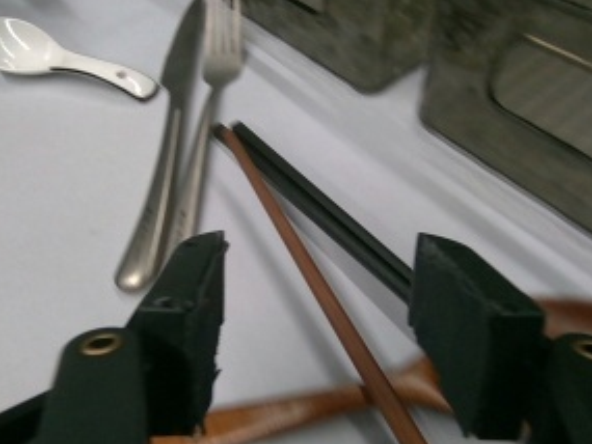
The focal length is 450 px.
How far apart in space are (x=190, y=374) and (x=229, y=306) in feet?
0.345

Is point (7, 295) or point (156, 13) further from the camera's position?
point (156, 13)

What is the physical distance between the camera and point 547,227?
0.603ft

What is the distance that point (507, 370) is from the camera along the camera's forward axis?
7.3 centimetres

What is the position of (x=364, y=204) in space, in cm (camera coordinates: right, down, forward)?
(2.9, -0.8, 19.8)

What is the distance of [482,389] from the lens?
74mm

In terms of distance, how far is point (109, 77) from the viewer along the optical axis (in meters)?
0.252

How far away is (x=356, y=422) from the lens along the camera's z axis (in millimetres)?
148

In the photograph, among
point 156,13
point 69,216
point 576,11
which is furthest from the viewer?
point 156,13

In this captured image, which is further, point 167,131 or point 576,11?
point 167,131

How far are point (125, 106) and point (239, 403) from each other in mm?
181

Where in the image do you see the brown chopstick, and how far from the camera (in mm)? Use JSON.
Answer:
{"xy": [323, 295], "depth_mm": 167}

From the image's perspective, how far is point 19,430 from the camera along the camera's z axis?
0.197ft

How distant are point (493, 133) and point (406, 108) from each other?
53 millimetres

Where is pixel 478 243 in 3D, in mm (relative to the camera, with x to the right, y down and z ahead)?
(72, 9, 182)

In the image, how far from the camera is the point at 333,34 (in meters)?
0.233

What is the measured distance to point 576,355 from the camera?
0.067 meters

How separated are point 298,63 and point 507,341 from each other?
223 millimetres
